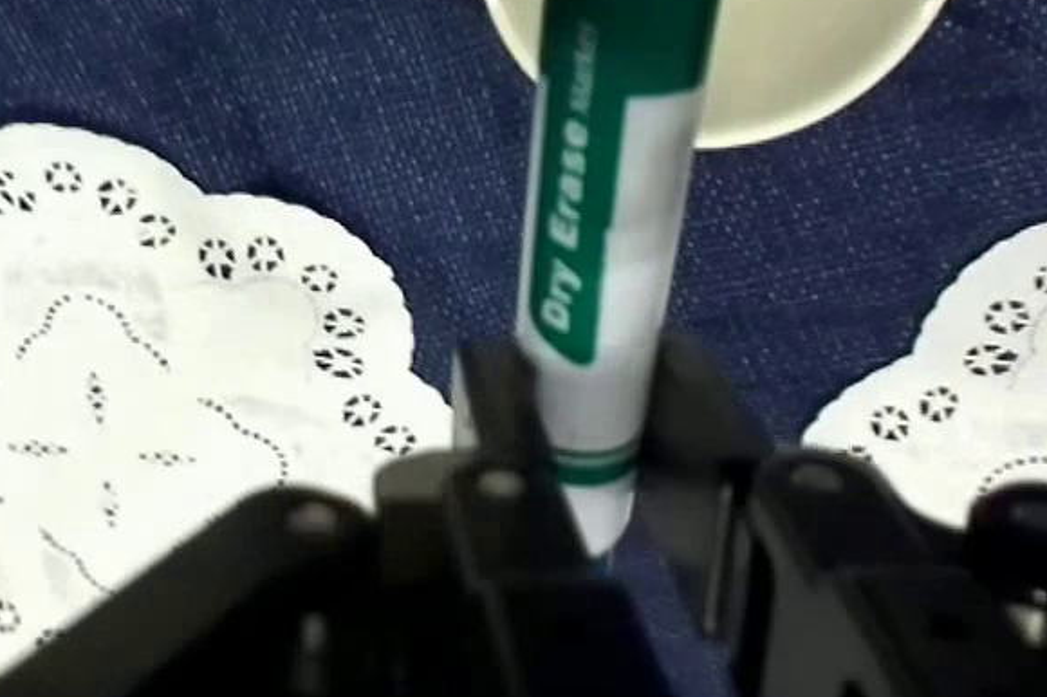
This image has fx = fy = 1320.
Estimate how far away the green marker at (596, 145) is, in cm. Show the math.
Physical size ≈ 1.7 cm
Opposite edges: (533, 135), (692, 162)
Apparent size = √((692 - 533)² + (162 - 135)²) = 161 px
Distance from the camera = focal length · physical size / apparent size = 1320 · 1.7 / 161 = 13.9 cm
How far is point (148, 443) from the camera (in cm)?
46.1
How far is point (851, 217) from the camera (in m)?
0.391
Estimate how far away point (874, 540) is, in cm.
11.8
